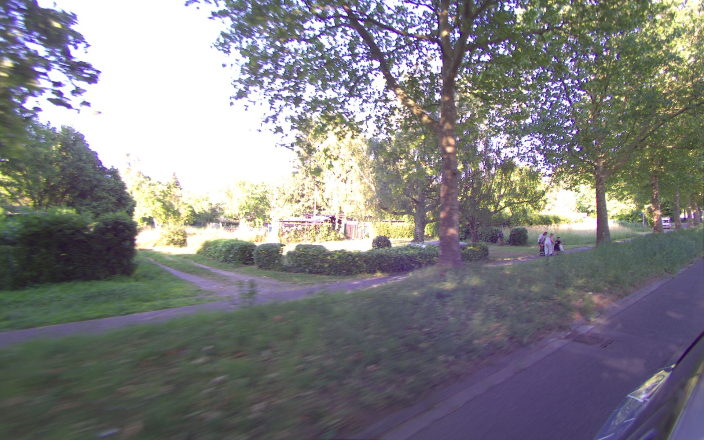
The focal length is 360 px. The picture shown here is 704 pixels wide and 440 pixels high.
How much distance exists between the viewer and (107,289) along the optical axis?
1136 centimetres

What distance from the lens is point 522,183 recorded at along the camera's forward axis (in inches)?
1170

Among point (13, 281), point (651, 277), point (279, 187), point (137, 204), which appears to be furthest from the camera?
point (279, 187)

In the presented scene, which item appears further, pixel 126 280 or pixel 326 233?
pixel 326 233

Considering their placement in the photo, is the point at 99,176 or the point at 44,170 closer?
the point at 44,170

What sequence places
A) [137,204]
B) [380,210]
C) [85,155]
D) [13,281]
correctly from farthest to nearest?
[85,155] > [137,204] > [380,210] > [13,281]

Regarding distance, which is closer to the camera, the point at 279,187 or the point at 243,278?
the point at 243,278

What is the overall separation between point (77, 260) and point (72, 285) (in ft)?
3.56

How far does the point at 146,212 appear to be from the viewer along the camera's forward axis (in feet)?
94.4

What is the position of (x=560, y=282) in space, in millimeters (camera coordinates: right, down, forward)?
(4213, 1266, 7182)

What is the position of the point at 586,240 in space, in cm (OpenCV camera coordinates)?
(2307, 227, 3507)

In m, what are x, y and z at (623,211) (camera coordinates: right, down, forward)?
(56.42, -0.94, 74.26)

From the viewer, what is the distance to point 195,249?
22.0 meters

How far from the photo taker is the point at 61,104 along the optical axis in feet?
23.5

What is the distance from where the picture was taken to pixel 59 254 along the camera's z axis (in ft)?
41.6

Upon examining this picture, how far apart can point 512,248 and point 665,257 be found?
18.5 metres

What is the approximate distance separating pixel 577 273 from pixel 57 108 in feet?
38.5

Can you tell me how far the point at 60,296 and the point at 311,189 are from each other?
45.4 meters

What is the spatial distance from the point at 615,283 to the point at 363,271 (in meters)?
9.37

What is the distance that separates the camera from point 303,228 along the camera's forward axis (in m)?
30.9

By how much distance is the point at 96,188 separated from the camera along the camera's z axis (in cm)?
3658

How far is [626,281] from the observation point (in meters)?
7.51

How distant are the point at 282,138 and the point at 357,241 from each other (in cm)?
2279
